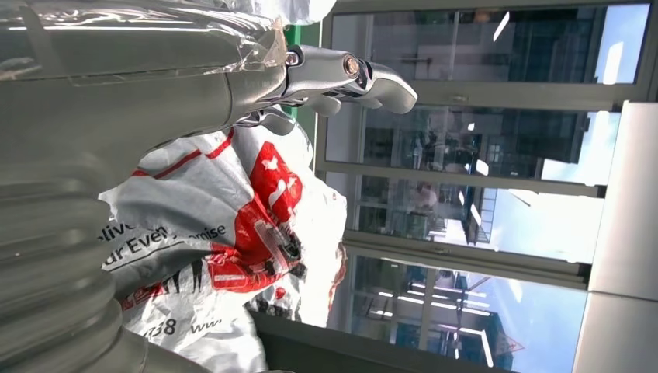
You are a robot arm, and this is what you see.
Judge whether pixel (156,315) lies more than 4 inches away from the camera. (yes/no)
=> Yes.
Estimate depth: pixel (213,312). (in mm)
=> Close to 170 millimeters.
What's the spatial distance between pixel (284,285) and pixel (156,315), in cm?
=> Just about 32.6 centimeters.
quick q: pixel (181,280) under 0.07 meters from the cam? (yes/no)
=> No.
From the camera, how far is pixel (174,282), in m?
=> About 0.164 meters from the camera.
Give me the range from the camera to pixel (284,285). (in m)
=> Its depth is about 0.471 meters.
